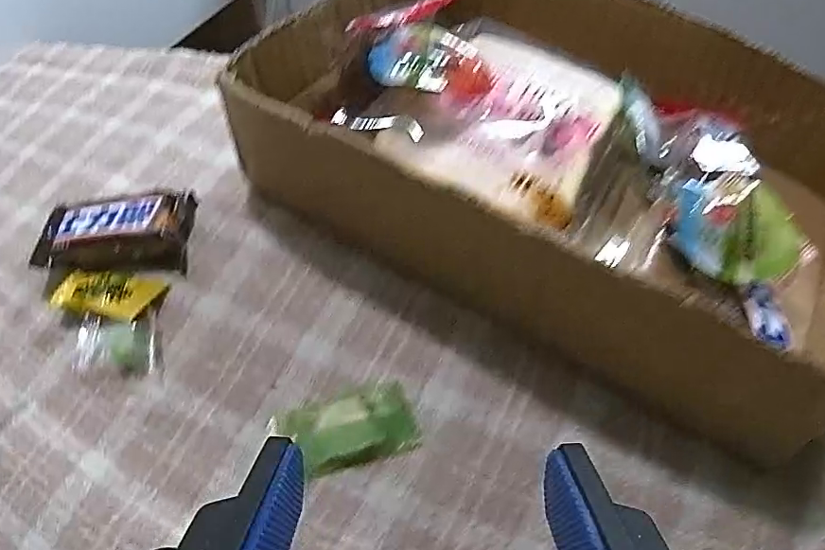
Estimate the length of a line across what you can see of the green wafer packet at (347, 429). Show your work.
Actual size: about 2.4 cm
Edges: (336, 396), (359, 464)
Size in pixels = sqrt((359 - 336)^2 + (464 - 396)^2) = 72 px
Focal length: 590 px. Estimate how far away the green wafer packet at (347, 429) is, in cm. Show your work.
Depth = focal length * actual size / size in pixels = 590 * 2.4 / 72 = 19.7 cm
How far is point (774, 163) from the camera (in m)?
0.246
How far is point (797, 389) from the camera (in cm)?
13.3
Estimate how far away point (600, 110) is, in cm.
22.9
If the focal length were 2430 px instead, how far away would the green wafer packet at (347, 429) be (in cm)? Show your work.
Depth = focal length * actual size / size in pixels = 2430 * 2.4 / 72 = 81.0 cm
